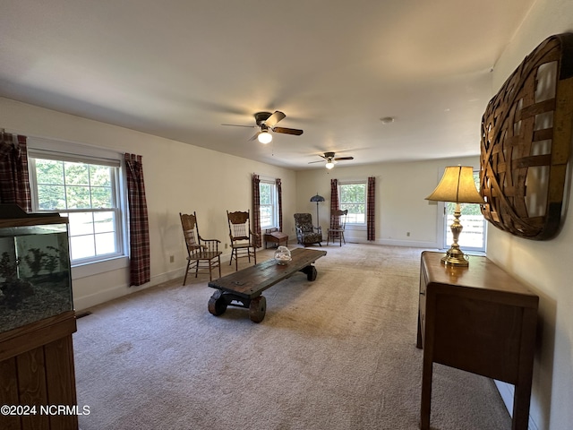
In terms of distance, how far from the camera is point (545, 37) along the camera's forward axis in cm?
118

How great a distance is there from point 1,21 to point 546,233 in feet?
9.83

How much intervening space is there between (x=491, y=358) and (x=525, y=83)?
135cm

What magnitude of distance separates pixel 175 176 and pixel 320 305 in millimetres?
3079

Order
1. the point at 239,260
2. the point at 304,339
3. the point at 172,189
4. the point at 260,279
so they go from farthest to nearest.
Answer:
the point at 239,260 → the point at 172,189 → the point at 260,279 → the point at 304,339

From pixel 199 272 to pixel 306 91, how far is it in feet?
10.9

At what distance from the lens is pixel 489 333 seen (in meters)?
1.24

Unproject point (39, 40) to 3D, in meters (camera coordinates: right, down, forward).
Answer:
(-1.57, -1.11, 1.57)

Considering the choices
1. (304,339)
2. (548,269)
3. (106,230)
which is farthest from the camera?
(106,230)

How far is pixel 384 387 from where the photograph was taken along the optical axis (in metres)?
1.68

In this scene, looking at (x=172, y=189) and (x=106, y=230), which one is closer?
(x=106, y=230)

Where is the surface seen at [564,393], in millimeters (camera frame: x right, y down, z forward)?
(1089, 700, 965)

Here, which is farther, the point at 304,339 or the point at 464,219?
the point at 464,219

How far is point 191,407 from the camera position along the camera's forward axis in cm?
153

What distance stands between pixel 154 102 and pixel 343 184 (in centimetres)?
577

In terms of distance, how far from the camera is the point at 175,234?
4160mm

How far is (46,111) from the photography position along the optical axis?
8.80 ft

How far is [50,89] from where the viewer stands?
87.6 inches

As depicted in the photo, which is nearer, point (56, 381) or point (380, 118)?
point (56, 381)

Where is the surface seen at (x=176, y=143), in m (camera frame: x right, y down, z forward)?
(-1.85, -1.20, 4.15)

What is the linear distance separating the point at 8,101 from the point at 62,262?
2.47m

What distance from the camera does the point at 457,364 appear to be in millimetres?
1317

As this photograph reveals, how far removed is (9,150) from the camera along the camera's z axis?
2389mm
